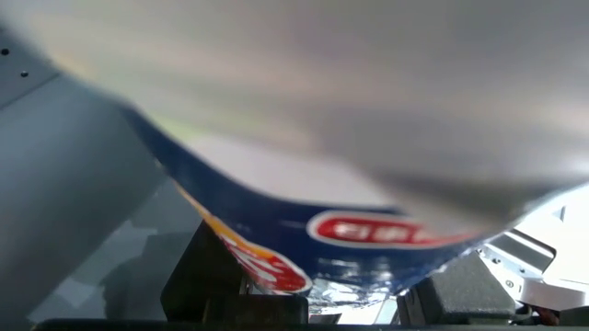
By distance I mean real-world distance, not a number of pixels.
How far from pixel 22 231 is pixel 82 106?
0.115 metres

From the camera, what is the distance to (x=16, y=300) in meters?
0.198

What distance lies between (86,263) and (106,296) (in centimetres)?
2.9

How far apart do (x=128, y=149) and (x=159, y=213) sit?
67 millimetres

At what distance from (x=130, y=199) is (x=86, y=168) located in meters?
0.045

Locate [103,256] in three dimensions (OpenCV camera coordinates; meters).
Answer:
(-0.140, 0.064, 0.220)

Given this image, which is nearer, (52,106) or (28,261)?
(28,261)

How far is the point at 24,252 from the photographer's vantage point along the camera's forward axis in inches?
8.32

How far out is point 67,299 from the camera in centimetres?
20.4

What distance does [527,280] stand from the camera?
0.324 m

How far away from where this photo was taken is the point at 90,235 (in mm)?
224

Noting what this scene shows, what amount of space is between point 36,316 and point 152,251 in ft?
0.251

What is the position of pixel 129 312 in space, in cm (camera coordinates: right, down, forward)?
(-11.5, 9.9, 20.8)

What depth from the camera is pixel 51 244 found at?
0.217 m

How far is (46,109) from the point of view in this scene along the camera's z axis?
262mm

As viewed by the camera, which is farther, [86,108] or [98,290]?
[86,108]

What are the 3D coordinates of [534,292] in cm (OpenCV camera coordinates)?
(25.5, 13.1, 31.8)

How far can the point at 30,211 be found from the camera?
224 millimetres

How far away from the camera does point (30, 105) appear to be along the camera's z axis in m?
0.261
